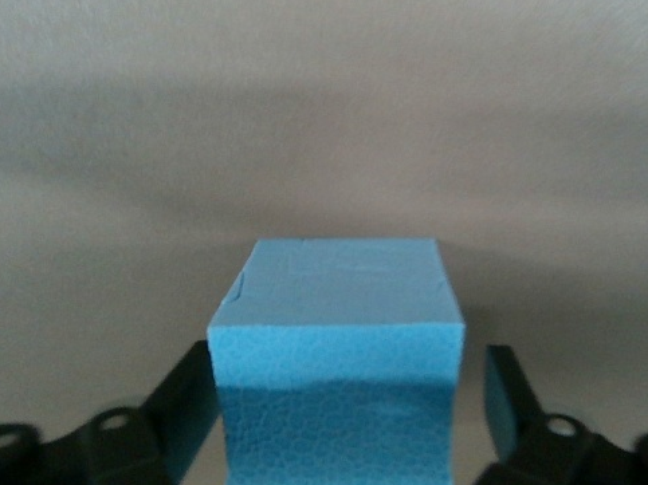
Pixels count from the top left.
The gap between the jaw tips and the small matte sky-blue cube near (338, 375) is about 1.8 inches.
